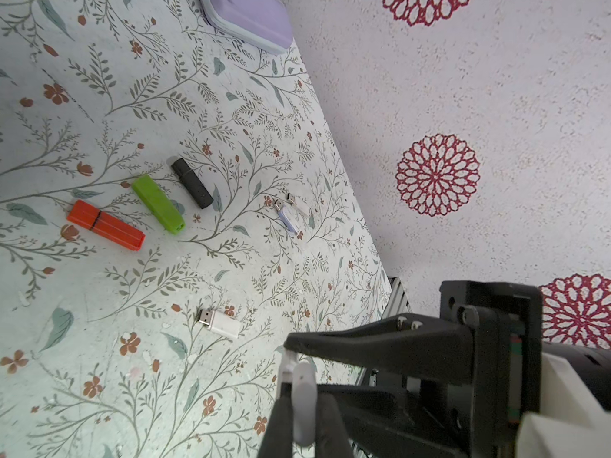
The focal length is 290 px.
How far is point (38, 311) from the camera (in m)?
0.197
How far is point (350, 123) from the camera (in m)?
0.696
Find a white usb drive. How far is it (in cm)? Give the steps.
Pixel: (223, 324)
Edge pixels: (200, 314), (239, 332)
Span in pixels = sqrt((239 - 200)^2 + (332 - 314)^2) = 43 px
Actual span ≈ 4.6 cm
Depth = focal length * actual span / span in pixels = 290 * 4.6 / 43 = 31.0 cm
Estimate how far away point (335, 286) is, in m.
0.507
